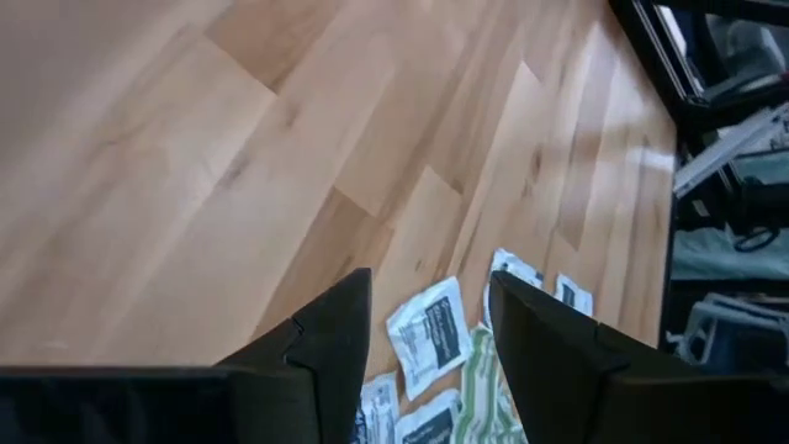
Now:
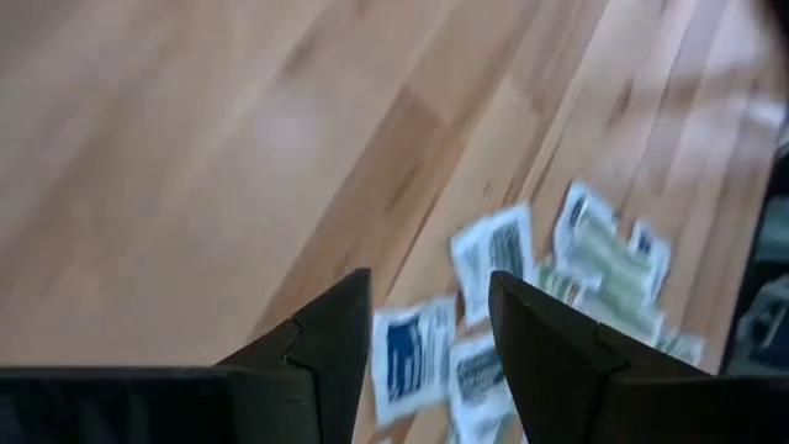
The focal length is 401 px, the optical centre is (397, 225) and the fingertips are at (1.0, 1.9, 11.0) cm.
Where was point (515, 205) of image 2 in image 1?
[444, 280]
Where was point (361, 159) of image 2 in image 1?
[297, 257]
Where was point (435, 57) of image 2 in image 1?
[360, 157]
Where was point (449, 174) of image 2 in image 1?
[381, 260]
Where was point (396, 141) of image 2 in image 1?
[328, 237]
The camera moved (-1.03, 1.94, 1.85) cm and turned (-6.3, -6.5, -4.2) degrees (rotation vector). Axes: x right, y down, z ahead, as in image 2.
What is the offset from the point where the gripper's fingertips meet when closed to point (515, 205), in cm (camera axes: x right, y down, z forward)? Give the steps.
Match in image 1: (444, 280)
Lens distortion: small
With the camera's turn undone = (444, 280) rotated by (6.3, 6.5, 4.2) degrees = (488, 241)
Disparity in y = 241 - 205 = 36 px
Pixels from centre = 241 - 225 = 16 px
Depth = (focal length * move down - pixels from centre * move ahead) / disparity = (401 * 1.94 - 16 * 1.85) / 36 = (777.94 - 29.6) / 36 = 748.34 / 36 = 20.8 cm
Right of the camera = (x - centre x) * depth / focal length = (515 - 397) * 20.8 / 401 = 6.1 cm
Down from the camera = (y - centre y) * depth / focal length = (205 - 225) * 20.8 / 401 = -1.0 cm
Offset = (right, down, depth) - fingertips = (6.1, -1.0, 20.8) - (1.0, 1.9, 11.0) = (5.1, -2.9, 9.8) cm
Would the fingertips close on that exact spot? no
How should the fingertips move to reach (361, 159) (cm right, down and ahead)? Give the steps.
Match in image 1: (297, 257)
Lens distortion: small
With the camera's turn undone = (297, 257) rotated by (6.3, 6.5, 4.2) degrees = (344, 207)
Disparity in y = 207 - 159 = 48 px
Pixels from centre = 207 - 225 = -18 px
Depth = (focal length * move down - pixels from centre * move ahead) / disparity = (401 * 1.94 - (-18) * 1.85) / 48 = (777.94 - (-33.3)) / 48 = 811.24 / 48 = 16.9 cm
Right of the camera = (x - centre x) * depth / focal length = (361 - 397) * 16.9 / 401 = -1.5 cm
Down from the camera = (y - centre y) * depth / focal length = (159 - 225) * 16.9 / 401 = -2.8 cm
Offset = (right, down, depth) - fingertips = (-1.5, -2.8, 16.9) - (1.0, 1.9, 11.0) = (-2.5, -4.7, 5.9) cm
Would the fingertips close on that exact spot? no
